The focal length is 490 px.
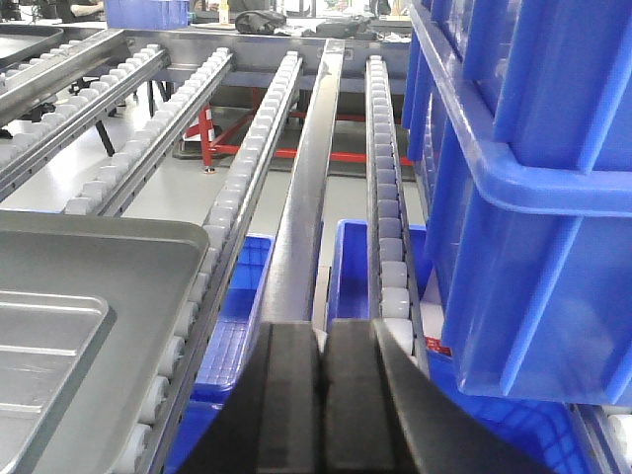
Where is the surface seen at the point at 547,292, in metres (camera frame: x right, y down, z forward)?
(0.119, 0.038, 0.255)

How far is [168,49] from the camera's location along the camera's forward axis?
1.09 m

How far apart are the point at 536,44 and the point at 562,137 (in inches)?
1.71

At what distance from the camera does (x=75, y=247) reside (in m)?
0.43

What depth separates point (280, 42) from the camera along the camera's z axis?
3.402 ft

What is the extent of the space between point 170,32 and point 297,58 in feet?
1.00

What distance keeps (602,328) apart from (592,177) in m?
0.10

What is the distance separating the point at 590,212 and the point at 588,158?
0.079 feet

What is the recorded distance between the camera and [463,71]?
1.104 feet

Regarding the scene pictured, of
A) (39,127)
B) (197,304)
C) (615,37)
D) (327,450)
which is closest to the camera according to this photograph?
(327,450)

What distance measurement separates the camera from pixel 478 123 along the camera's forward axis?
10.62 inches

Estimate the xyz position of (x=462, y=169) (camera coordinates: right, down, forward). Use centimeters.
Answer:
(11.0, -3.8, 36.9)

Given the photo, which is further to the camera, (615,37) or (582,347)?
(582,347)

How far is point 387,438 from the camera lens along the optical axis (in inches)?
3.03

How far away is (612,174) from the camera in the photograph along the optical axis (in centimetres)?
22.0

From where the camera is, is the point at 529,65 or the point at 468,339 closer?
the point at 529,65

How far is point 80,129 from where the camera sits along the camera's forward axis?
750 millimetres

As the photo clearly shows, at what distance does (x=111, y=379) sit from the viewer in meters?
0.31

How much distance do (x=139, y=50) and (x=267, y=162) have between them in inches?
24.16

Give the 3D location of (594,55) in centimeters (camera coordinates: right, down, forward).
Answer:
(11.5, -6.8, 20.4)

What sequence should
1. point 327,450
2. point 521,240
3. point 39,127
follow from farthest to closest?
point 39,127, point 521,240, point 327,450

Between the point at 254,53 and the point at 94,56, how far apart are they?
0.32 m
